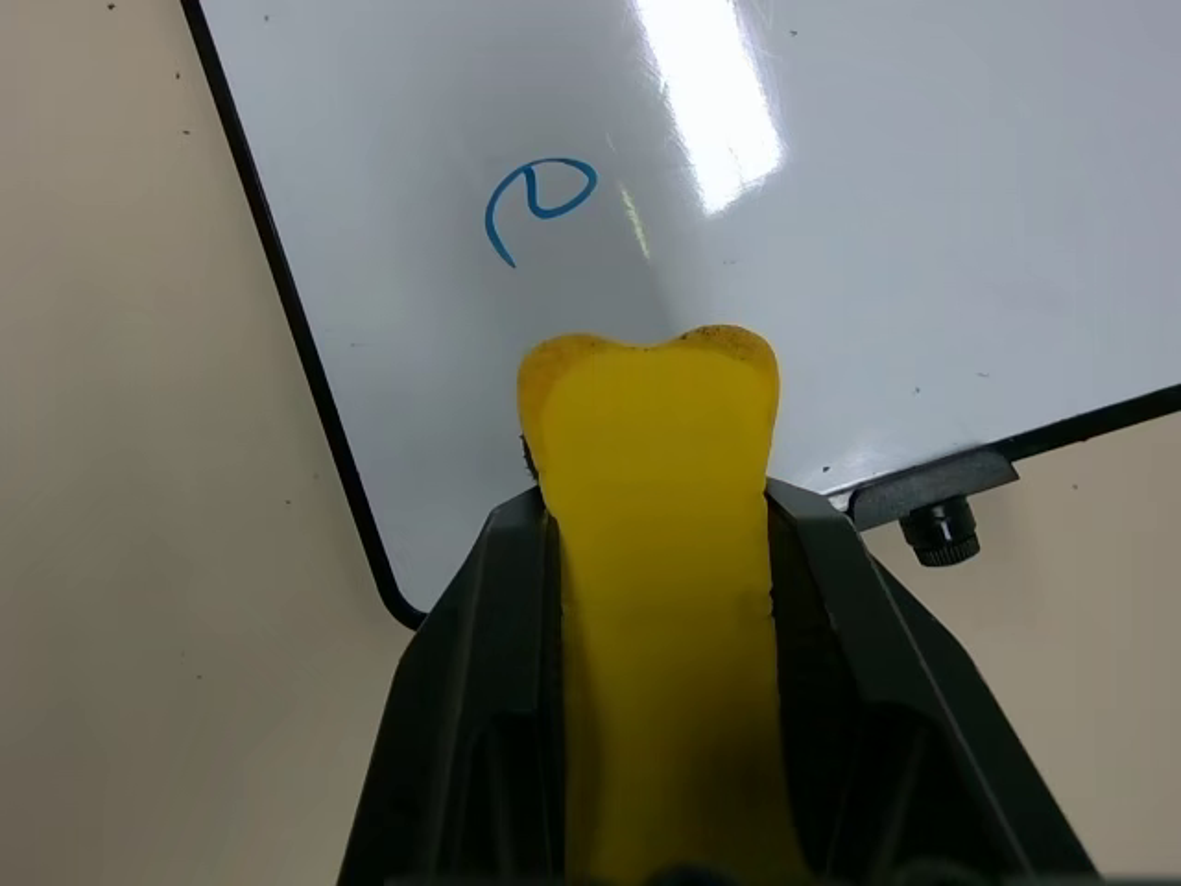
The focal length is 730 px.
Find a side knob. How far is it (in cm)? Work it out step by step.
Position in the image: (945, 534)
Edge pixels: (910, 545), (975, 524)
Apparent span = √((975 − 910)² + (545 − 524)²) = 68 px
Physical span ≈ 1.4 cm
Depth = focal length × physical span / apparent span = 730 × 1.4 / 68 = 15.0 cm
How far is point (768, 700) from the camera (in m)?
0.076
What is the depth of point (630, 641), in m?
0.078
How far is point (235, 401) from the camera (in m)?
0.173
